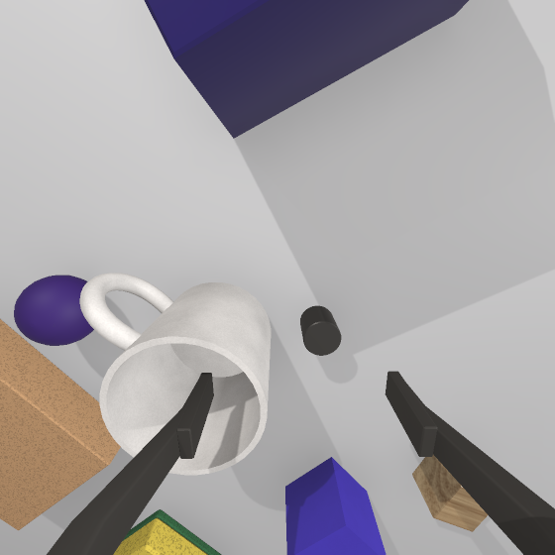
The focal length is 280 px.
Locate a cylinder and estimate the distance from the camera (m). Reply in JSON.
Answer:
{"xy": [319, 331], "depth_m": 0.169}

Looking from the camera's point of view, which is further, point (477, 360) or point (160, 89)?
point (477, 360)

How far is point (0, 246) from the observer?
181 millimetres

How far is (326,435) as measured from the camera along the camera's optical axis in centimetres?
22.3

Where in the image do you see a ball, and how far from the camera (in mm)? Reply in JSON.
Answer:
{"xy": [53, 311], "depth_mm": 151}

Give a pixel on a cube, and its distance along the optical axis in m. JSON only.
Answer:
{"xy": [330, 514], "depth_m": 0.193}

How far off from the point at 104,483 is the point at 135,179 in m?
0.252

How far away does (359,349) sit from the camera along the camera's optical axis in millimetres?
202

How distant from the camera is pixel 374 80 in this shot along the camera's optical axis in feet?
0.509

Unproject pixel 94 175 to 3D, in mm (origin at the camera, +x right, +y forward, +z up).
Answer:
(-111, 169, 62)

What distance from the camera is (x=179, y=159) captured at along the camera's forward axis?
0.545 feet

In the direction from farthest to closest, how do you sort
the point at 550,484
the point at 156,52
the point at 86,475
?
the point at 550,484 → the point at 86,475 → the point at 156,52

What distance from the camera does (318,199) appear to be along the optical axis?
0.173m

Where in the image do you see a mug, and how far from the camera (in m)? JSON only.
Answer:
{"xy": [179, 367], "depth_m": 0.194}

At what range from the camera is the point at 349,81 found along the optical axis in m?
0.155

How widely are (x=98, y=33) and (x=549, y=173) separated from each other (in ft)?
0.886

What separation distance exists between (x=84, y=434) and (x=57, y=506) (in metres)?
0.124

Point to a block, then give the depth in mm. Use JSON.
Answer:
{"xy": [447, 496], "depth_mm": 199}

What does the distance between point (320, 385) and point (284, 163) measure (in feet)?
0.520

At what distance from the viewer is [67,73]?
0.154 metres

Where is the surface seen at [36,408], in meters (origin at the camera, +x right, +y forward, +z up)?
(-0.155, 0.179, -0.084)

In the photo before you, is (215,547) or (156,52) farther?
(215,547)
